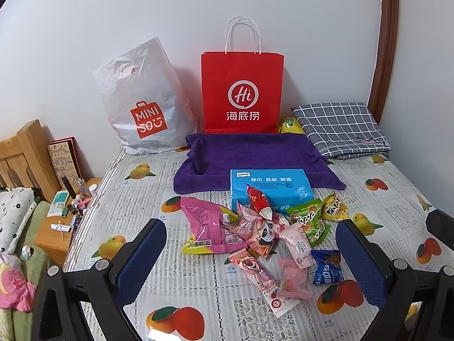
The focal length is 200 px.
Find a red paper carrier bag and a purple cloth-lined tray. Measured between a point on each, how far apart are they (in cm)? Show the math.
Red paper carrier bag: at (241, 83), depth ≈ 52.7 cm
Purple cloth-lined tray: at (215, 154), depth ≈ 56.2 cm
Difference across the image ≈ 20.4 cm
Depth difference = 56.2 - 52.7 = 3.5 cm
Total distance = √(difference across the image² + depth difference²) = √(20.4² + 3.5²) = 20.7 cm
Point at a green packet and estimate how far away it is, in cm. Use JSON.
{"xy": [307, 214], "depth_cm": 33.7}
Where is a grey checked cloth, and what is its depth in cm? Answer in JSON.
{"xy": [342, 130], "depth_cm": 65.3}
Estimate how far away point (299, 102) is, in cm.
71.1
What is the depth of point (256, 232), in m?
0.314
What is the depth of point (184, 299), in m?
0.234
